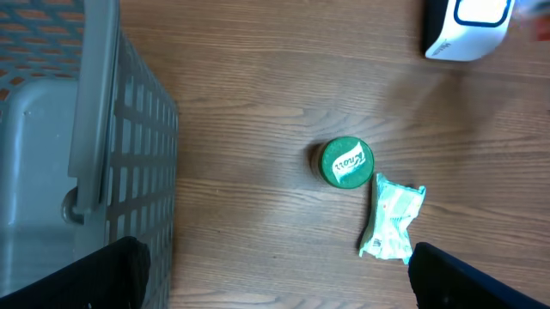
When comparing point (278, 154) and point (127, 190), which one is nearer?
point (127, 190)

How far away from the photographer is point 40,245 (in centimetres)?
38.1

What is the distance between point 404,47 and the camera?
17.16 inches

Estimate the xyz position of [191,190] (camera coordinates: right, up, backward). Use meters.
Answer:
(-0.127, -0.054, -0.417)

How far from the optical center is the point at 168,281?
37.6 cm

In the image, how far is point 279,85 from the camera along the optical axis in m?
0.428

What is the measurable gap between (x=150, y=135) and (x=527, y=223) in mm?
552

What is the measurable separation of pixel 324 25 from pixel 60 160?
0.437m

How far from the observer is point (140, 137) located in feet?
0.769

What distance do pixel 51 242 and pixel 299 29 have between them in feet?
1.555

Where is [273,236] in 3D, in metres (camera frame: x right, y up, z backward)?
(-0.003, -0.122, -0.418)

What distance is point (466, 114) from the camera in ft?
1.426

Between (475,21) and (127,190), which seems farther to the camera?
(475,21)

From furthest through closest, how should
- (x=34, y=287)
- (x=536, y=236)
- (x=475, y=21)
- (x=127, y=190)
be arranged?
(x=536, y=236), (x=475, y=21), (x=127, y=190), (x=34, y=287)

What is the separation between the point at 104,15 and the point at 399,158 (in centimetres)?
40.5

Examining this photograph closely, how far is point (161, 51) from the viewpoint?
425 mm

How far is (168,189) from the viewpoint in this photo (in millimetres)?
345

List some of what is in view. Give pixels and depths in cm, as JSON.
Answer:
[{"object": "grey basket", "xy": [129, 129], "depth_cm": 20.9}]
